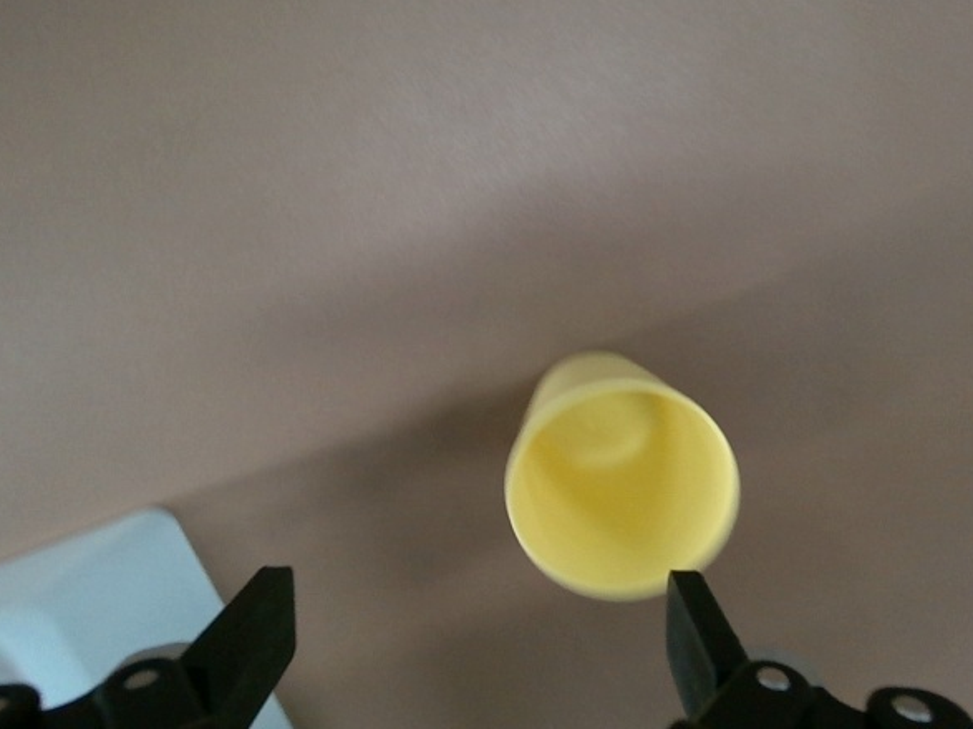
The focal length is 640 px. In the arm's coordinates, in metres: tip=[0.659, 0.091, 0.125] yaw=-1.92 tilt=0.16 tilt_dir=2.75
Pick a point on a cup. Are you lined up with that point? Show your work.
Cup: at (620, 479)
Where the gripper would land: (502, 403)
Error right in the image ≈ 0.052 m
Error up in the image ≈ -0.032 m
Image right, in the arm's axes = (cos(yaw), sin(yaw)) = (cos(-1.92), sin(-1.92)) = (-0.342, -0.940)
Image up, in the arm's axes = (-sin(yaw), cos(yaw)) = (0.940, -0.342)
Move = error right × image right + error up × image up = 0.052 × (-0.342, -0.940) + (-0.032) × (0.940, -0.342) = (-0.048, -0.038) m
Goal = tip + move = (0.659, 0.091) + (-0.048, -0.038) = (0.611, 0.053) m
Distance to move = √((-0.048)² + (-0.038)²) = 0.061 m
Lined up (within 0.02 m)? 0.061 ≥ 0.02, so no
